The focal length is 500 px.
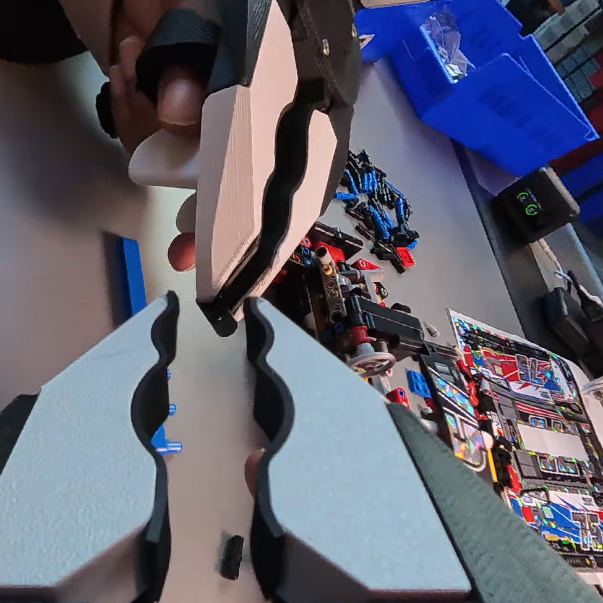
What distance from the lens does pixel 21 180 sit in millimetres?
207

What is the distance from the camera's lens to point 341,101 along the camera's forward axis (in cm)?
22.1

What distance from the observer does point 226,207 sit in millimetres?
150

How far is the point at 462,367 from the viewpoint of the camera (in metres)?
0.398

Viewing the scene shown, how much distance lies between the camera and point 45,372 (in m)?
0.171

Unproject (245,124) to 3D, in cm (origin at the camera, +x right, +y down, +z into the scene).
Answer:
(-1.8, -5.2, 15.4)

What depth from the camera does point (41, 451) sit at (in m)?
0.075

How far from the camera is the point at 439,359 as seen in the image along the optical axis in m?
0.235

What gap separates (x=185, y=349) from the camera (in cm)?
22.5

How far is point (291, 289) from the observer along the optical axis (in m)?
0.277
